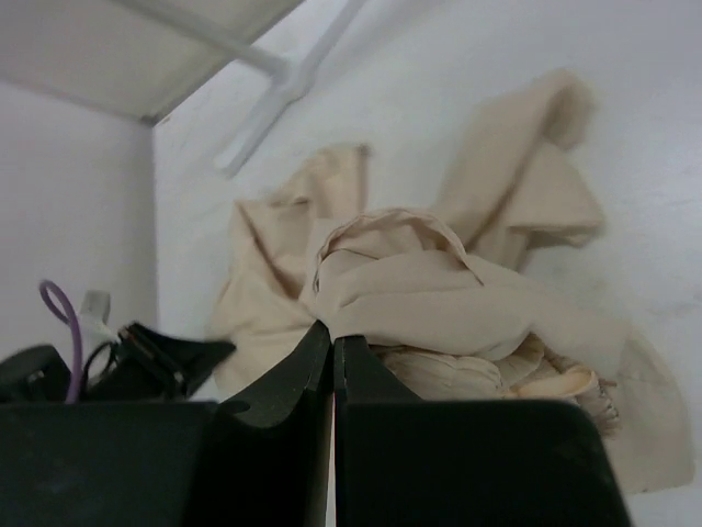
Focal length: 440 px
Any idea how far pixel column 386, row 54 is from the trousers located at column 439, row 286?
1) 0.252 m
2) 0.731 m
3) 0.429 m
3) 0.429 m
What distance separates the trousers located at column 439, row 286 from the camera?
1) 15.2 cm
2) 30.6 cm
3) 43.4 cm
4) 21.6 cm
1) 15.2 cm
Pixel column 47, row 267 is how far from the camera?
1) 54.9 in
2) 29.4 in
2) 29.4 in
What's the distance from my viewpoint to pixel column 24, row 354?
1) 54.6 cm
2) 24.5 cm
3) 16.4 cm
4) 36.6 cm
4) 36.6 cm
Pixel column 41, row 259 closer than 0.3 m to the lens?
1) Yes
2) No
2) No
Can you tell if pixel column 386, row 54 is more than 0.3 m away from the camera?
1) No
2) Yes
2) Yes
